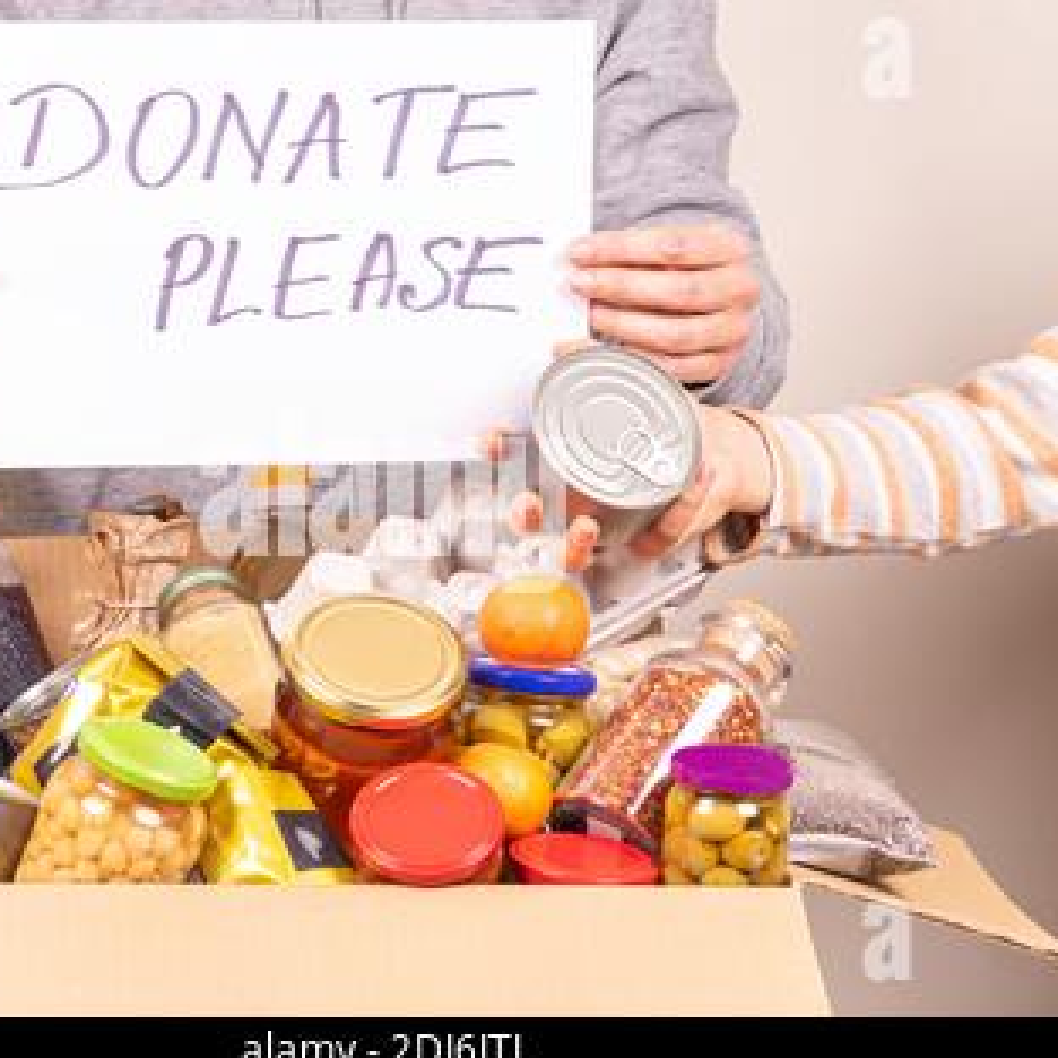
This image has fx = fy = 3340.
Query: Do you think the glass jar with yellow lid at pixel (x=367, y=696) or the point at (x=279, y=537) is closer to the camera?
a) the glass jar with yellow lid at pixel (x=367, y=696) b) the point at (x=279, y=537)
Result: a
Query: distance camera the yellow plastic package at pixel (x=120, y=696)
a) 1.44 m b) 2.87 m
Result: a
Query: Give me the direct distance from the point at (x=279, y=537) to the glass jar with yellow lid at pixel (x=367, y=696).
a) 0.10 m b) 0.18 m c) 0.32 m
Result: c
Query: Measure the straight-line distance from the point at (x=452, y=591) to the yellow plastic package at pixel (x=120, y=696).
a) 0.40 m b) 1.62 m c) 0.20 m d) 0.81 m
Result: c
